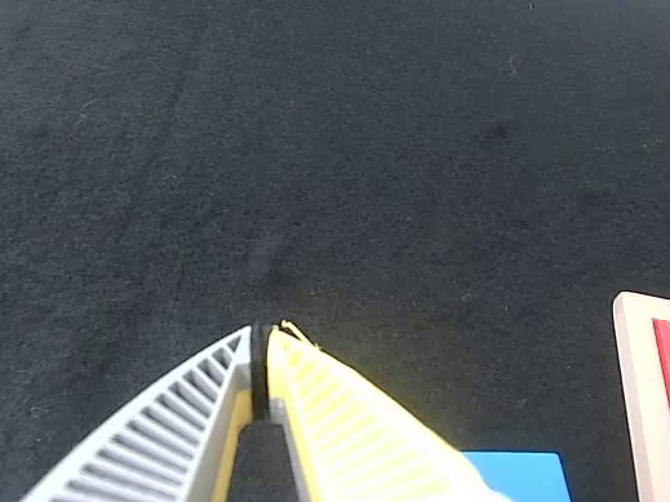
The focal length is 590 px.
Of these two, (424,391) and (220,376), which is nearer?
(220,376)

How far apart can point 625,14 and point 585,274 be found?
20.8 centimetres

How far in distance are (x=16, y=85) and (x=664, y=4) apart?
378 millimetres

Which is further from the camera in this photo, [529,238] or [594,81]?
[594,81]

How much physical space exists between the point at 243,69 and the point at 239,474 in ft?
0.66

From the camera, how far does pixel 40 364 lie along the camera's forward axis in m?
0.19

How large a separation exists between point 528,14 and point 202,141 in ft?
0.71

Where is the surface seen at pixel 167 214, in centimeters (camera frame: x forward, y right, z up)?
(23.6, -6.9, 1.5)

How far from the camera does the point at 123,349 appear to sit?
19.9 cm

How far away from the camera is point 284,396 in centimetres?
11.6

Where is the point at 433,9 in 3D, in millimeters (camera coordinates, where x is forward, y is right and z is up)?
(348, 57, 141)

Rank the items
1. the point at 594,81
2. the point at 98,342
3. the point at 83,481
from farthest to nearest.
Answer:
the point at 594,81 → the point at 98,342 → the point at 83,481

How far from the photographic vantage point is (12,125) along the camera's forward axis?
25.7cm

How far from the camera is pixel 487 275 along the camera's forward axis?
0.23 m

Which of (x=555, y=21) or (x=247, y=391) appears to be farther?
(x=555, y=21)

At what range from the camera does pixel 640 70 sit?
0.33 m

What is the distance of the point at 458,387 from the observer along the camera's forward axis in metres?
0.20

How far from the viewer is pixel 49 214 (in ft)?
0.75

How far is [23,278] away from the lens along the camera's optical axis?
21.0 centimetres

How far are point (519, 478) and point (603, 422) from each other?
46mm

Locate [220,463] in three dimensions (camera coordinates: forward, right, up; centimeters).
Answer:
(10.1, -2.0, -3.7)

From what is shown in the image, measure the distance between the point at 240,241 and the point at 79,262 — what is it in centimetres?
6.2

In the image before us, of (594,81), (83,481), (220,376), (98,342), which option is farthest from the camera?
(594,81)
